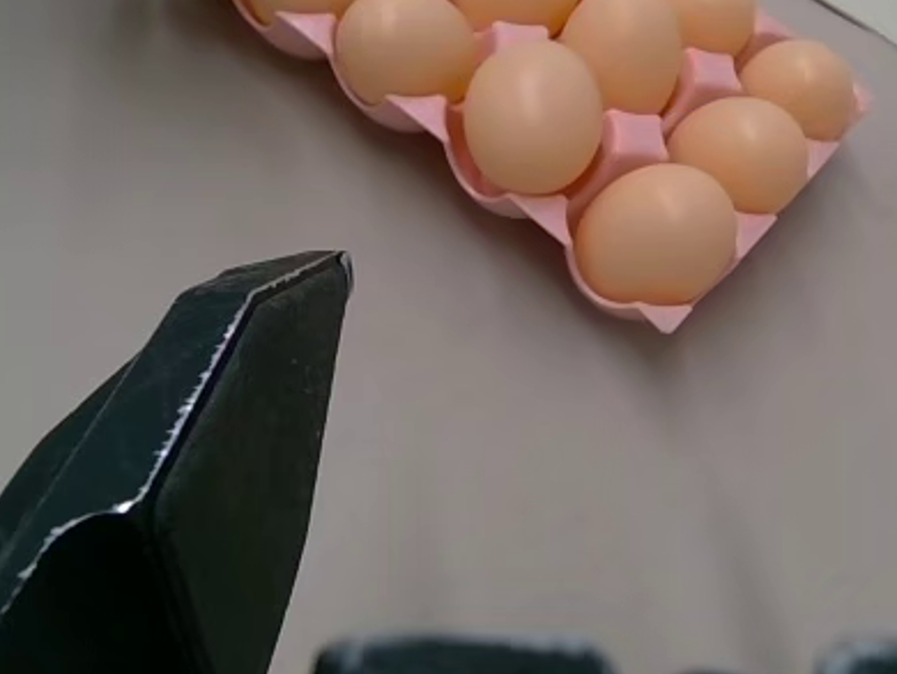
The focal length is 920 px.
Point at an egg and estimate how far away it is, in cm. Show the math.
Position in the image: (534, 109)
Opposite edges: (532, 42), (532, 194)
Size in pixels = 194 - 42 = 152 px
Real size ≈ 4.3 cm
Depth = focal length × real size / size in pixels = 920 × 4.3 / 152 = 26.0 cm
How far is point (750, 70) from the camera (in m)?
0.304
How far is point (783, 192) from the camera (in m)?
0.268
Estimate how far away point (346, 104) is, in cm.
29.8
